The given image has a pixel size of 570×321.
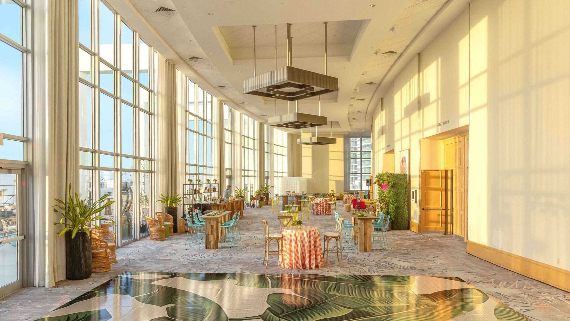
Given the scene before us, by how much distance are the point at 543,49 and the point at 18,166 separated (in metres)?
8.79

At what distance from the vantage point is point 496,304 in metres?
5.21

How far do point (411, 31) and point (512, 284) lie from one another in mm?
6943

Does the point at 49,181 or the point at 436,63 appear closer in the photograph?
the point at 49,181

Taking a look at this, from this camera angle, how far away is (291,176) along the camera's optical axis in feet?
105

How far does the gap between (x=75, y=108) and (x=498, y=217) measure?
855 cm

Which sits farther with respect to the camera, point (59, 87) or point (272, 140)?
point (272, 140)

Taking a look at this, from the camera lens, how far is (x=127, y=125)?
10375mm

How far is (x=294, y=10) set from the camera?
7477 millimetres

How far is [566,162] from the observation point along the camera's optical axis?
18.8ft

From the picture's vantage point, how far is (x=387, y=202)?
42.3 feet

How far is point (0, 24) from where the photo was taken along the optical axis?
571 centimetres

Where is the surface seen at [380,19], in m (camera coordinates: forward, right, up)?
(8.02, 2.06, 3.06)

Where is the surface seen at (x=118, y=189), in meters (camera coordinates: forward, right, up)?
(9.89, -4.44, -0.78)

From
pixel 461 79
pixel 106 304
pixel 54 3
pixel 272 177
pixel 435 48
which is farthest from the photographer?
pixel 272 177

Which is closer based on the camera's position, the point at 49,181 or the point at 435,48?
the point at 49,181

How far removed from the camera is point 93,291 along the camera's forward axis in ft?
19.3

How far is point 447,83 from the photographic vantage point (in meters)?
9.85

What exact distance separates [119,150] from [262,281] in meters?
5.78

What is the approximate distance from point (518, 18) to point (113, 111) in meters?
9.29

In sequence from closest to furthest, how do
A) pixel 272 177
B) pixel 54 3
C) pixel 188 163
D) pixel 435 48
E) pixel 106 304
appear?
1. pixel 106 304
2. pixel 54 3
3. pixel 435 48
4. pixel 188 163
5. pixel 272 177

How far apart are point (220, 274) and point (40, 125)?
4013 millimetres

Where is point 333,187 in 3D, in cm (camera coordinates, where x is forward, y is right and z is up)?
(3241, 421, -232)
